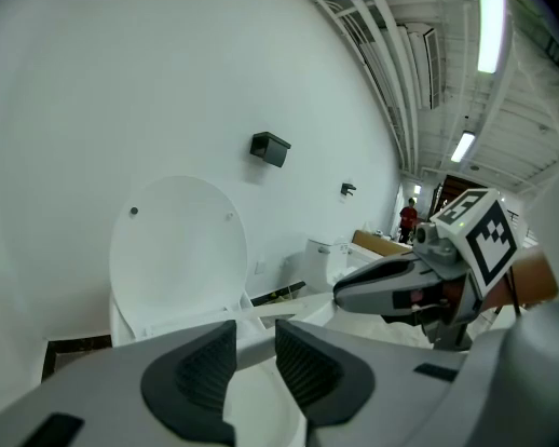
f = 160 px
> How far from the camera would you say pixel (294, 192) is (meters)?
approx. 1.086 m
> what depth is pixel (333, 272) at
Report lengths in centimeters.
approx. 106.2 cm
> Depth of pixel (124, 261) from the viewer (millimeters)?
approx. 251 mm
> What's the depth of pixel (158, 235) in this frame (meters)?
approx. 0.316 m
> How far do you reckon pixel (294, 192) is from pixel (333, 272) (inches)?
approx. 23.5 in
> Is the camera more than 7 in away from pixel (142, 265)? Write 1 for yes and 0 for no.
1
